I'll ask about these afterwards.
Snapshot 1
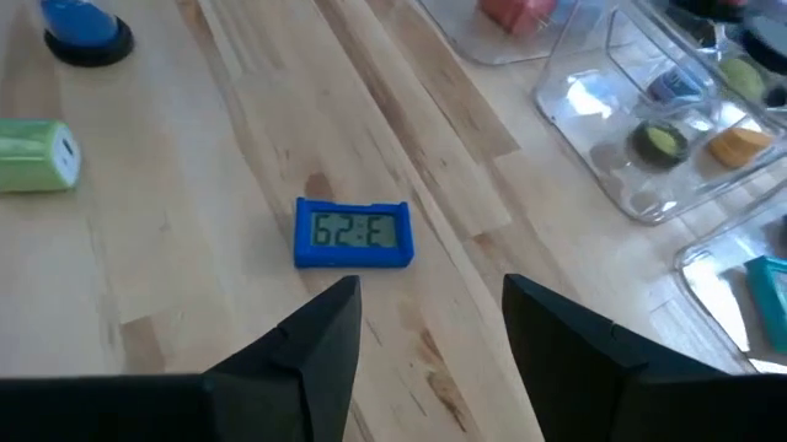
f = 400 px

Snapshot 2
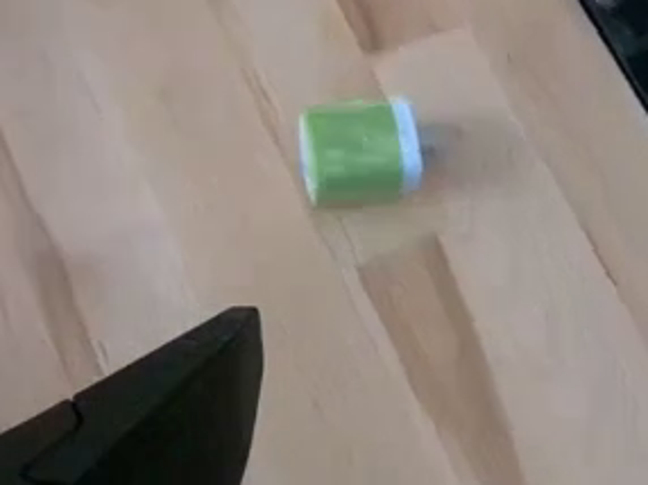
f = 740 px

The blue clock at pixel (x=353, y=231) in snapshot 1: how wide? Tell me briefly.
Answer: Around 3.4 cm across.
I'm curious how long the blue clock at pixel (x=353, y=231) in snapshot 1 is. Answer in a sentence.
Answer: It's 6.3 cm long.
